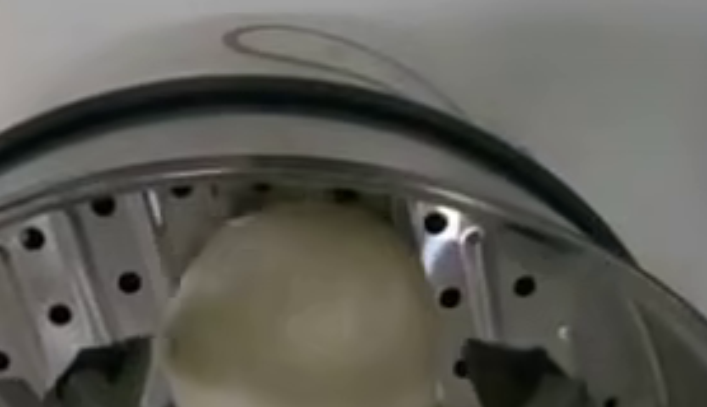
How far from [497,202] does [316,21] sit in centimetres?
21.7

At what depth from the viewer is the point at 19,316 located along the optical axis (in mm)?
241

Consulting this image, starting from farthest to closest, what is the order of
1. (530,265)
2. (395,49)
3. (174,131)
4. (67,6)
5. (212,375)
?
(395,49)
(67,6)
(530,265)
(212,375)
(174,131)

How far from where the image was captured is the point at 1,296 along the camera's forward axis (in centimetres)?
23.8

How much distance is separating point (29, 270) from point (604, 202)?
29.9cm

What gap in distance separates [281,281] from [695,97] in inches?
11.00

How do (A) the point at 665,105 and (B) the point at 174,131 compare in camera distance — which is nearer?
(B) the point at 174,131

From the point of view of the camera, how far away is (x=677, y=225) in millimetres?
451

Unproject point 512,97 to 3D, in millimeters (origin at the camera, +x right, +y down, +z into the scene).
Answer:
(75, -51, 410)

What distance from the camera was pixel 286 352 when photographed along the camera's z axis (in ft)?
0.762

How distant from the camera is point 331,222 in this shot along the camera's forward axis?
242 mm

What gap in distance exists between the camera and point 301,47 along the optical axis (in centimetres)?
38.0

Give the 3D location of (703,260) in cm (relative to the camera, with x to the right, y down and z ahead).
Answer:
(18.1, 2.9, 46.1)

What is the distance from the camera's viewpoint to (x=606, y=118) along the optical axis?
423 millimetres

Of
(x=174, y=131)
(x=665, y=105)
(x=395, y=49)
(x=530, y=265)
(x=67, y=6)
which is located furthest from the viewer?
(x=665, y=105)

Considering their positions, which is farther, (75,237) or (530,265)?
(530,265)

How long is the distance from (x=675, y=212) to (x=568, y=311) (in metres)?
0.208

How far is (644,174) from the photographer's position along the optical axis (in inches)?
17.23

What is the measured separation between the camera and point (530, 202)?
19.4 centimetres

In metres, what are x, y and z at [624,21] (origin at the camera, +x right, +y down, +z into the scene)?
(0.127, -0.086, 0.407)

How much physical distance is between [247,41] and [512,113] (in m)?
0.132

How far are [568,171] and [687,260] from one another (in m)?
0.087

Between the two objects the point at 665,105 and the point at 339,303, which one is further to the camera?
the point at 665,105
